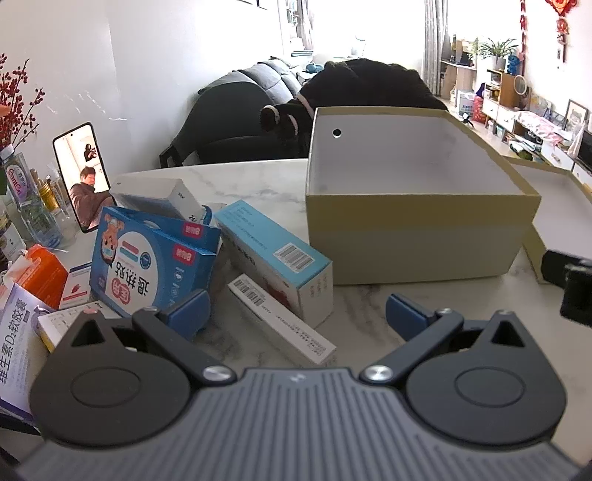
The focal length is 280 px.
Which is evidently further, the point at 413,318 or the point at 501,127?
the point at 501,127

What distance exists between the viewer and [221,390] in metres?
0.053

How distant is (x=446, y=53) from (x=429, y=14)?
777mm

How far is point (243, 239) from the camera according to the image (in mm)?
255

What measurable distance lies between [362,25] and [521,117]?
2954mm

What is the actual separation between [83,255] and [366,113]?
1.835ft

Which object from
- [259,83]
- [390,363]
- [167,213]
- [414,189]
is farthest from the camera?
[259,83]

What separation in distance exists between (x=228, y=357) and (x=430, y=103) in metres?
1.046

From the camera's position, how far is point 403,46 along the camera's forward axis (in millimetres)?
3622

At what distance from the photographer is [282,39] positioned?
3178 millimetres

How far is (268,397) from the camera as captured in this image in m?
0.052

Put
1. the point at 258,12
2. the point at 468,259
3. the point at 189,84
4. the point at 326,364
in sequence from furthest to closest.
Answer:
the point at 258,12 > the point at 189,84 > the point at 468,259 > the point at 326,364

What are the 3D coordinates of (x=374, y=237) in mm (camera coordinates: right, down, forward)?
(71, 8, 247)

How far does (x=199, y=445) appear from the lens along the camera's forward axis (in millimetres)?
36

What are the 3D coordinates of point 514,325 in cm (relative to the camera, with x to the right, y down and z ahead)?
(6.7, 3.0, 6.1)

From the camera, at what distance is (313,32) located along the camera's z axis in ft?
12.131

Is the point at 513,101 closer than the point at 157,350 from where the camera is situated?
No

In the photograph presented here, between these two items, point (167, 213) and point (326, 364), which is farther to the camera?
point (167, 213)

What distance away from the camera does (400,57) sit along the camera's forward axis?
3761mm

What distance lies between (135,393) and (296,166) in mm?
512

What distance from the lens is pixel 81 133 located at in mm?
307

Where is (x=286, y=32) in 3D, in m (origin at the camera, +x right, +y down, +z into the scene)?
(-0.164, -2.781, 3.182)

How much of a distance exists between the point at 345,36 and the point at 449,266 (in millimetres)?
4727
